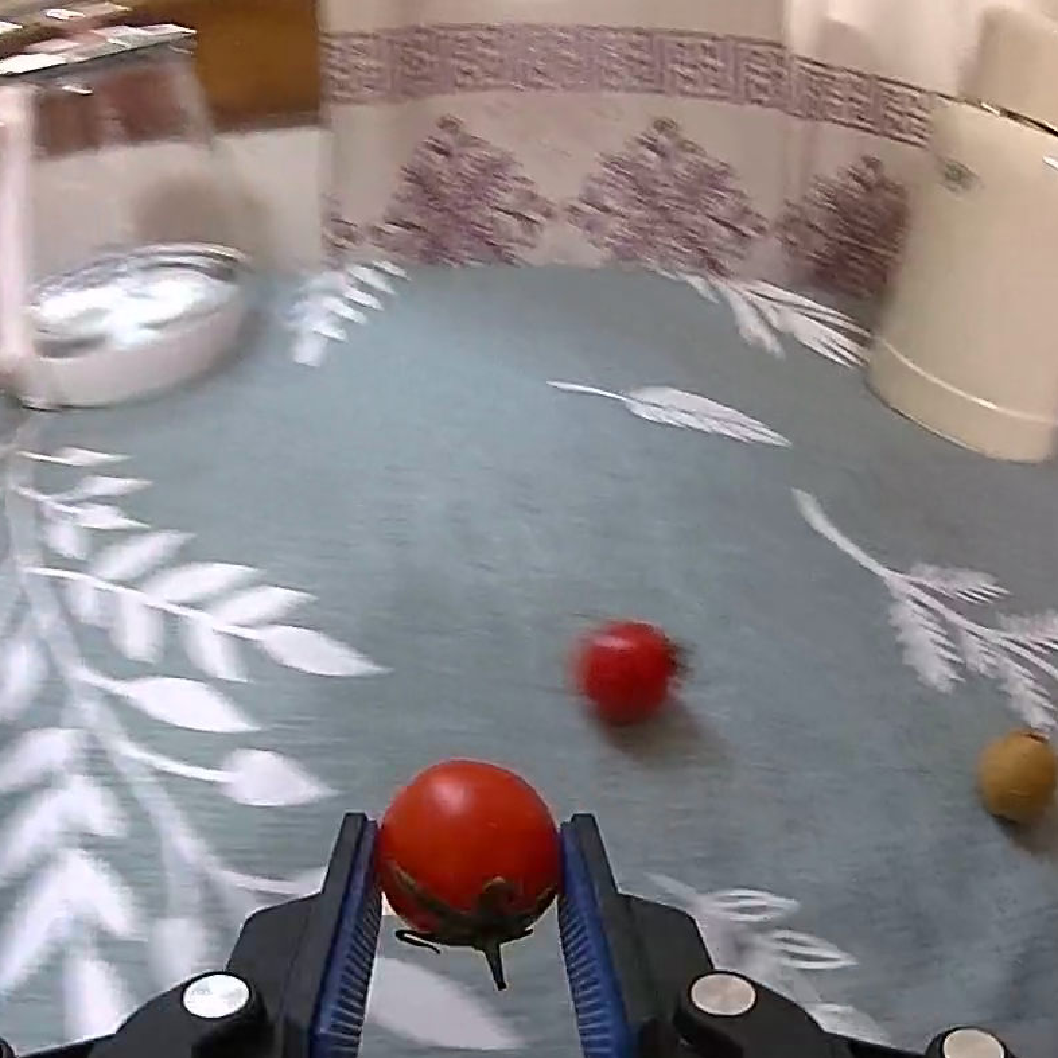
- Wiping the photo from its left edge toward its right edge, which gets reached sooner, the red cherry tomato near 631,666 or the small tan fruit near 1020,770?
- the red cherry tomato
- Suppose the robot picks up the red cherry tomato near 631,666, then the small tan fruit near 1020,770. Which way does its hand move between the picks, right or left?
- right
